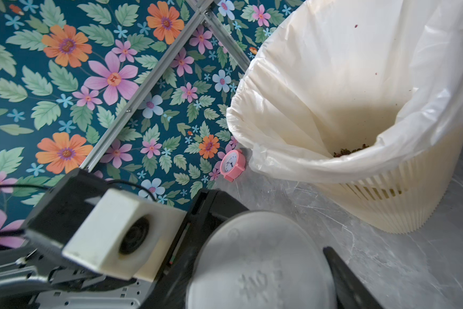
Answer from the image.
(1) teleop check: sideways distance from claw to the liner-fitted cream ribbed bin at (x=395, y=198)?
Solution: I'd say 5.6 inches right.
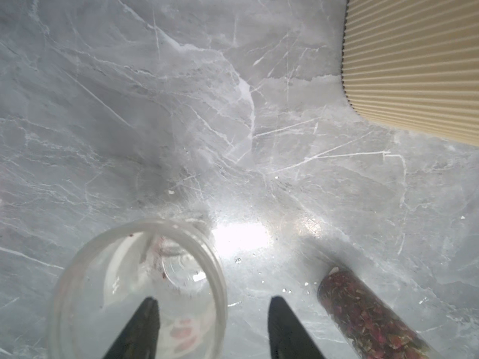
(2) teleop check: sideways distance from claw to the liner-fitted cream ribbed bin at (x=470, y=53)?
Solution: I'd say 5.3 inches right.
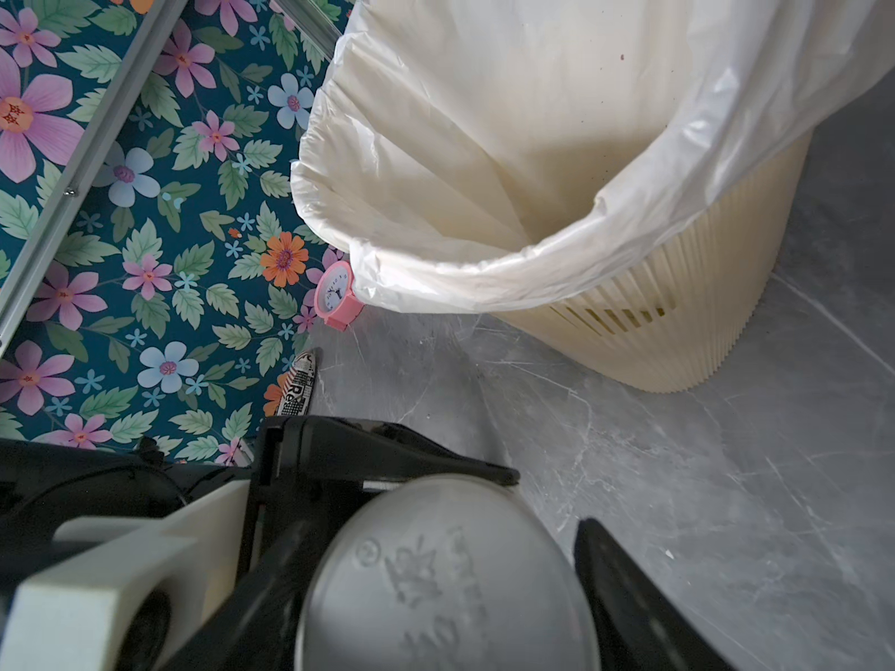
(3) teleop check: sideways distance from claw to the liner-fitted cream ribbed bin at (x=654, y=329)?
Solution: I'd say 4.4 inches right.
